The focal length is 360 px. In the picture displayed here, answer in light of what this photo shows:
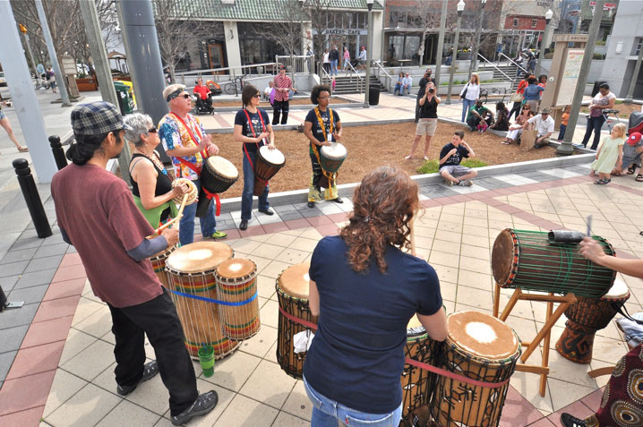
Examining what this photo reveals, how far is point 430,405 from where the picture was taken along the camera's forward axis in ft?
7.31

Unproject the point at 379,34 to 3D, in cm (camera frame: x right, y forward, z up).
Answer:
(464, 2903, 1439)

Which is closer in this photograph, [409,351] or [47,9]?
[409,351]

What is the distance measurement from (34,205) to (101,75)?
195cm

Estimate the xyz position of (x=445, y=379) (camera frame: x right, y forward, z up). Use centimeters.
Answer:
(70, 205, -94)

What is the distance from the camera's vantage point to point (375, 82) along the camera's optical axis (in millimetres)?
22766

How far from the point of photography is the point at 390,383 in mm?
1477

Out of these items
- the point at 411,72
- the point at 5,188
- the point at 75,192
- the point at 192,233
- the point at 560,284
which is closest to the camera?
the point at 75,192

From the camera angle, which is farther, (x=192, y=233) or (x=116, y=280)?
(x=192, y=233)

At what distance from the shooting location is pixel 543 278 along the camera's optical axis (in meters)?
2.35

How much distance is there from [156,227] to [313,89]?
331cm

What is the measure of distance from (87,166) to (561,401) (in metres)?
3.48

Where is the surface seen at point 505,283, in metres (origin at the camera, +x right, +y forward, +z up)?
(1.24, 2.44, -0.47)

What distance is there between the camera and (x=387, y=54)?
31.6m

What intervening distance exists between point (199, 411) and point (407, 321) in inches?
70.1

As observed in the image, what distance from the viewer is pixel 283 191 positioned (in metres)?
6.61

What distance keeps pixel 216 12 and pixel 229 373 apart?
84.8 ft

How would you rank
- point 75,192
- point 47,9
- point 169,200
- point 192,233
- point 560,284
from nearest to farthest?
1. point 75,192
2. point 560,284
3. point 169,200
4. point 192,233
5. point 47,9

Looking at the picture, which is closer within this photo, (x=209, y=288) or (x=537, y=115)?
(x=209, y=288)

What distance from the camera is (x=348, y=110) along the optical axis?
15.9 meters

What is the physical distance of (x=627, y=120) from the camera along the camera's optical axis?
44.8 feet

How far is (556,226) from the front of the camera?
5.29m

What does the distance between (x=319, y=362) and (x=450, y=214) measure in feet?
15.7
